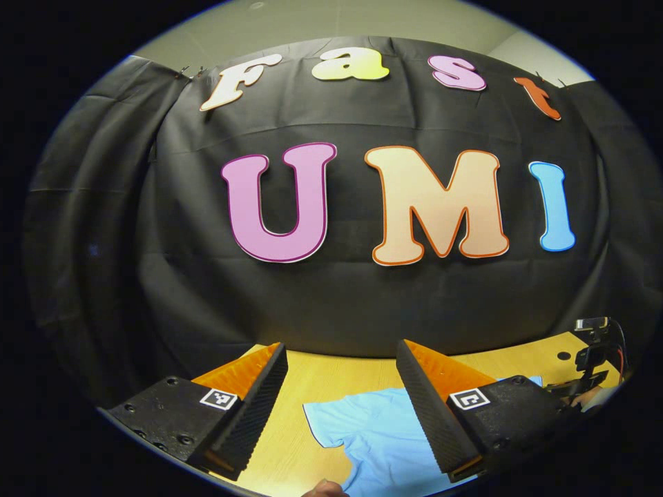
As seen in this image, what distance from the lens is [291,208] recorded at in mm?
500

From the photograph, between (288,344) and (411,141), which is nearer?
(411,141)

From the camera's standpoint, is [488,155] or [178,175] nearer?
[488,155]

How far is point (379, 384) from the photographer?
418 millimetres

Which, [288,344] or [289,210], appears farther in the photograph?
[288,344]

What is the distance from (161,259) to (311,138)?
0.630 metres

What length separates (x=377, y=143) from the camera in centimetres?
45.4

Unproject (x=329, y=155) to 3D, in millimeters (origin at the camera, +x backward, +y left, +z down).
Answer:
(-450, 8, -233)

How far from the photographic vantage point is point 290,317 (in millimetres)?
547

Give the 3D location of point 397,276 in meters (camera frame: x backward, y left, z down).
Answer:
(-0.472, -0.147, 0.071)

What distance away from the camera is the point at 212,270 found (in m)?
0.558

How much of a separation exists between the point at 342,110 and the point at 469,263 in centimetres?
53.5

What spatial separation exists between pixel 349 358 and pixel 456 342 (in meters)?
0.299

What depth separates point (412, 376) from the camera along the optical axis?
0.331 ft

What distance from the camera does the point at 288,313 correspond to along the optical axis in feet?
1.787

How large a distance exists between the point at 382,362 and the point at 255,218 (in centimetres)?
53.4

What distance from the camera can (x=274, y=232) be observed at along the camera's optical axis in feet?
1.683
